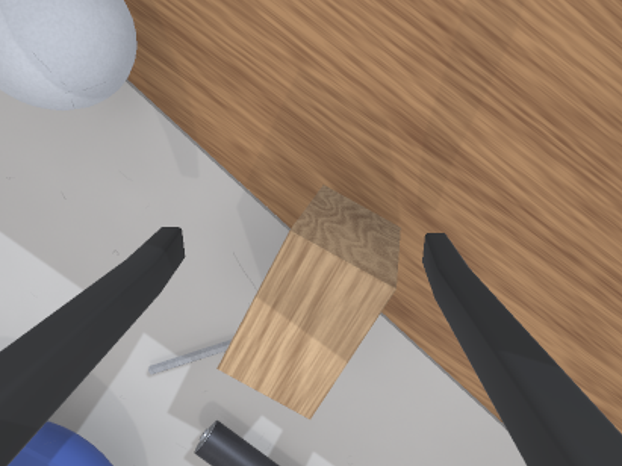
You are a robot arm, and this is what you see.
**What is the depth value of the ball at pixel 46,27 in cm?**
Approximately 11.4 cm

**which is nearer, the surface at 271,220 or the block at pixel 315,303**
The block at pixel 315,303

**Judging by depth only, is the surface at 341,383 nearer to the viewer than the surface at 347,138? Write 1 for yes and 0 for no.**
0

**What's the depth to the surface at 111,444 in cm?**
Approximately 21.6 cm

